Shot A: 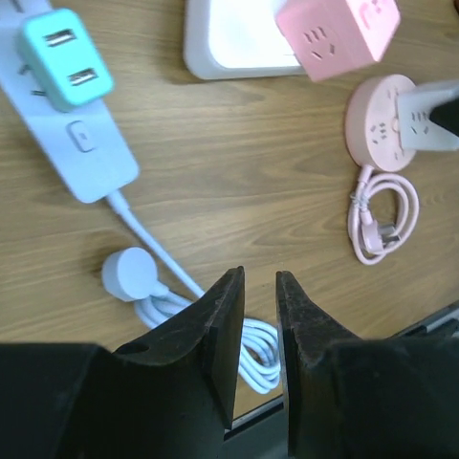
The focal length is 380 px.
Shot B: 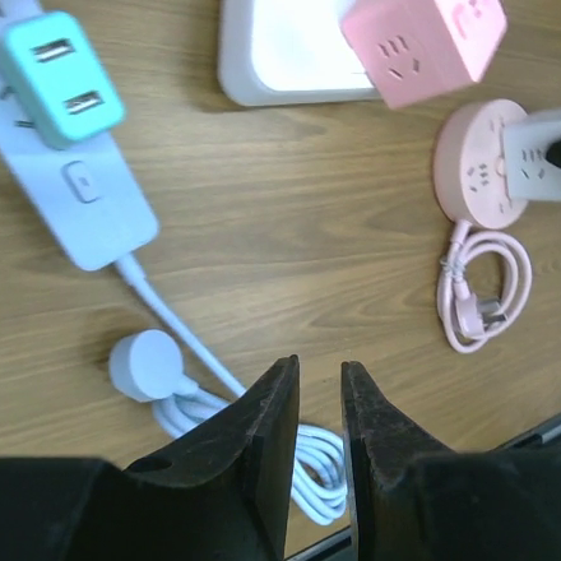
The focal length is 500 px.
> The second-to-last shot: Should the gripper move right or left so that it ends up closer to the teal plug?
Left
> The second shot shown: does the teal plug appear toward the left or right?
Left
